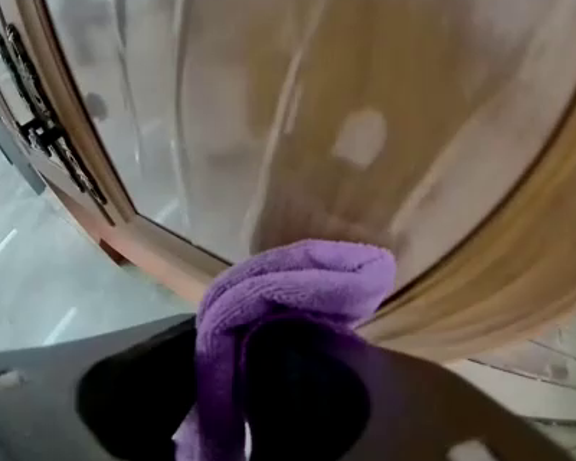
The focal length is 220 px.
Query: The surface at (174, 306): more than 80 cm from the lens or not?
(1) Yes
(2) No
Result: 2
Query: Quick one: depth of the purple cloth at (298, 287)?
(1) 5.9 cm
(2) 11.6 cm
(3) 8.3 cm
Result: 3
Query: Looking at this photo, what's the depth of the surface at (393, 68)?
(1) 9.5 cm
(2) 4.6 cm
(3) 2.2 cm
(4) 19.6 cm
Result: 2
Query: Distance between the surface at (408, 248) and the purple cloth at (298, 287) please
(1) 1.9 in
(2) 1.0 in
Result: 1
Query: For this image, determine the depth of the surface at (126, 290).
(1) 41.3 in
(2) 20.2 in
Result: 2
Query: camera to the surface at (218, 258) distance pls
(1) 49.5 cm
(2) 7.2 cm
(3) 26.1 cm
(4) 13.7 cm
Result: 4
